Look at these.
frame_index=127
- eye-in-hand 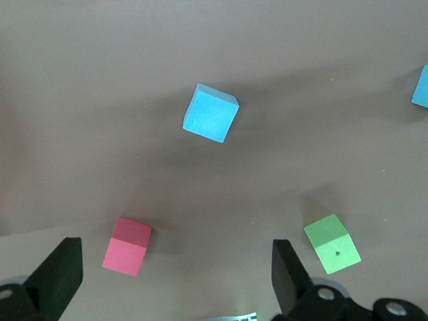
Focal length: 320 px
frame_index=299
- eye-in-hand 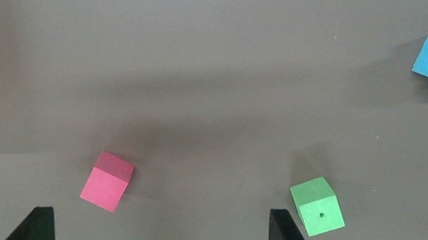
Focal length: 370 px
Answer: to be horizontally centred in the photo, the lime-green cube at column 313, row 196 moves left.
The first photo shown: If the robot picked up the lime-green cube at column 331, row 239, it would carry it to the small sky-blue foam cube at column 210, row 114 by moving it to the left in the frame.
